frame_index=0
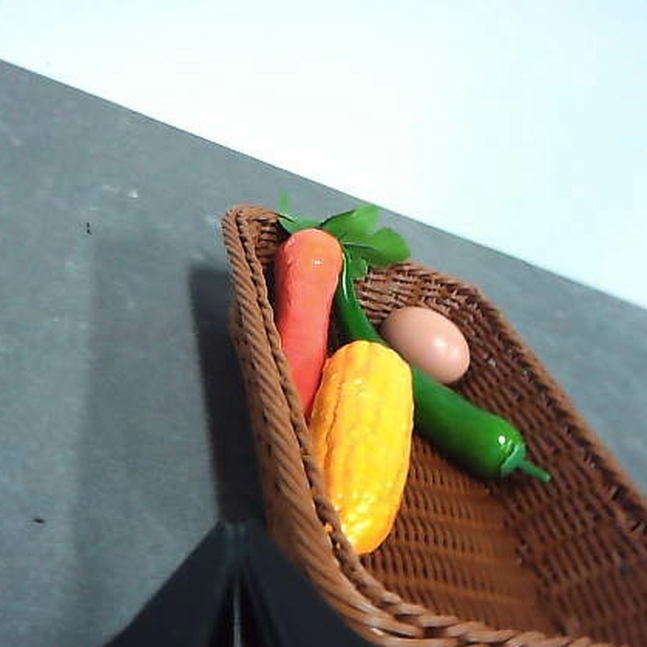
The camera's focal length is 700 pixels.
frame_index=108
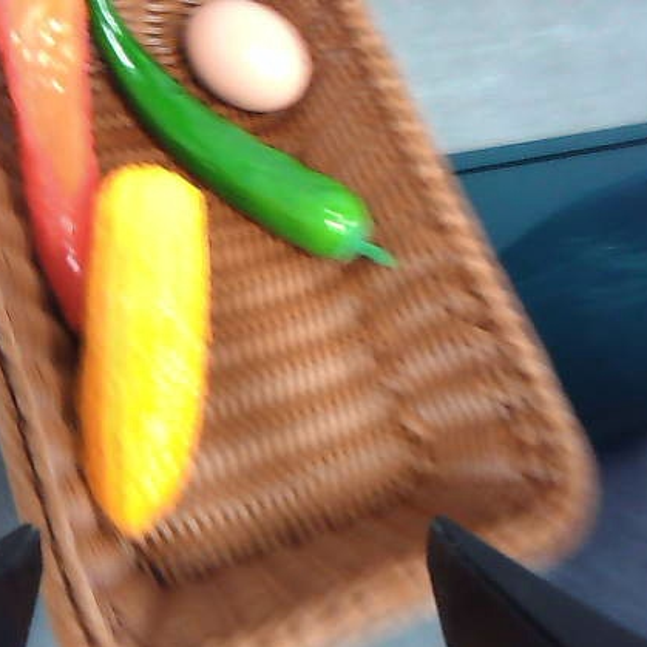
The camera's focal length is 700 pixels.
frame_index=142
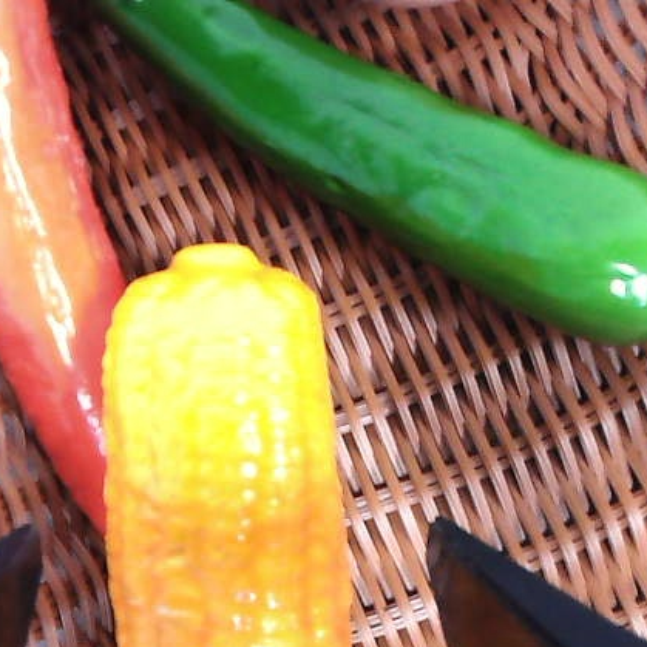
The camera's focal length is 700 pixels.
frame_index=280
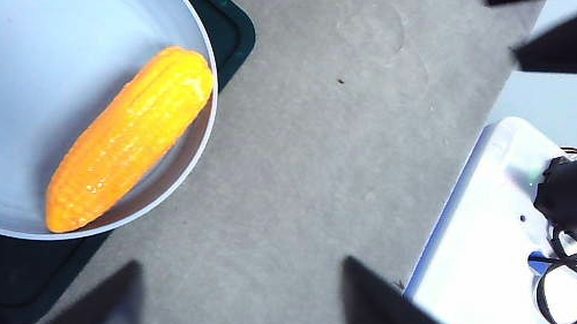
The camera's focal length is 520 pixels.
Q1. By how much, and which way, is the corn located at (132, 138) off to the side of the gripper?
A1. To be in line with the corn located at (132, 138), the fingertips should slide 65 mm to the left.

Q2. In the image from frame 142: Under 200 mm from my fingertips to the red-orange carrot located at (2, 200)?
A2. yep

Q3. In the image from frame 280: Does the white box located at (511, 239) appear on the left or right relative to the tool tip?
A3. With respect to the fingers, the white box located at (511, 239) is located on the right.

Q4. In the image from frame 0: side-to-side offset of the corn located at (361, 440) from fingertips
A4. Laterally, the corn located at (361, 440) lies away from the gripper tips by 51 mm to the right.

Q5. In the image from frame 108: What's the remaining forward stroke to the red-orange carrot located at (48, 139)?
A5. Counting only the direction the gripper points, the red-orange carrot located at (48, 139) is ahead of the jaw tips by 191 mm.

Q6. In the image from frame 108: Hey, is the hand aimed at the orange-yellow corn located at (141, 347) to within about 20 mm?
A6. nope

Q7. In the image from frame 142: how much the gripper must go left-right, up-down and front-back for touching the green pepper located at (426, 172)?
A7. In the tool frame, the green pepper located at (426, 172) is offset from the fingertips by 37 mm to the right, 59 mm up and 39 mm forward.

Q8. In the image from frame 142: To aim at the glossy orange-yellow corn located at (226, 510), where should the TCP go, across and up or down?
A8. The planar move that aligns the end effector with the glossy orange-yellow corn located at (226, 510) is 3 mm to the left and 5 mm up.

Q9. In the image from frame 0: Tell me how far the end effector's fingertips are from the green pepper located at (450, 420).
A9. The Euclidean distance from the gripper fingertips to the green pepper located at (450, 420) is 284 mm.

